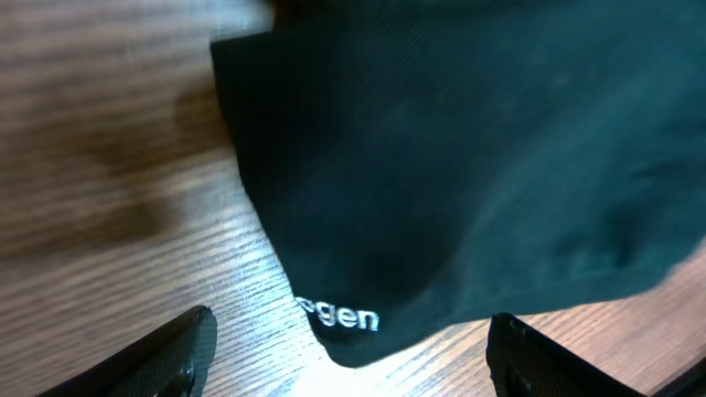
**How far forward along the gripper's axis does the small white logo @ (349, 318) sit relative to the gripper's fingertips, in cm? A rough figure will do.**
1

